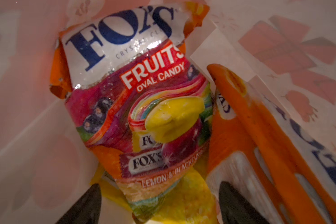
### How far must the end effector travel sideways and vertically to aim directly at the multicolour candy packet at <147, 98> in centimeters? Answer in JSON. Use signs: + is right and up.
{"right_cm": -0.6, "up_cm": 5.1}

